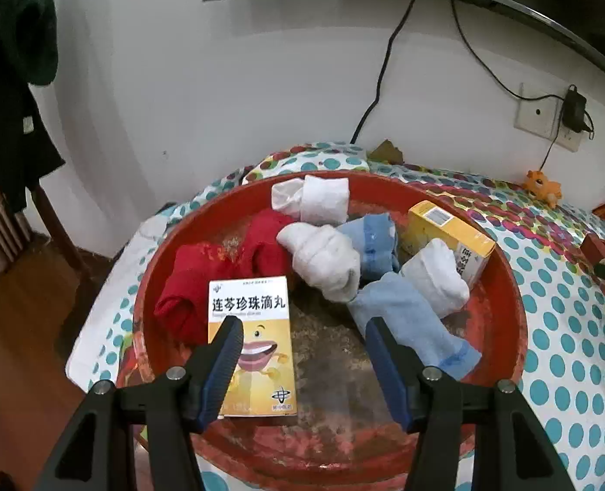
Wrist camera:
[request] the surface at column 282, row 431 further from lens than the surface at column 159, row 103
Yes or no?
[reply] no
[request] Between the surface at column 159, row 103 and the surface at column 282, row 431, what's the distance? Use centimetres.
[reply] 63.2 cm
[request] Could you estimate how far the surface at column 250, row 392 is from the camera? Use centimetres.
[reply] 13.4 cm
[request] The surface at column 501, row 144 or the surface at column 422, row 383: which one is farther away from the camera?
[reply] the surface at column 501, row 144
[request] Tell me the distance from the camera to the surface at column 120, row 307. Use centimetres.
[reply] 39.0 cm
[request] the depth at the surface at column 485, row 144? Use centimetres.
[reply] 36.1 cm
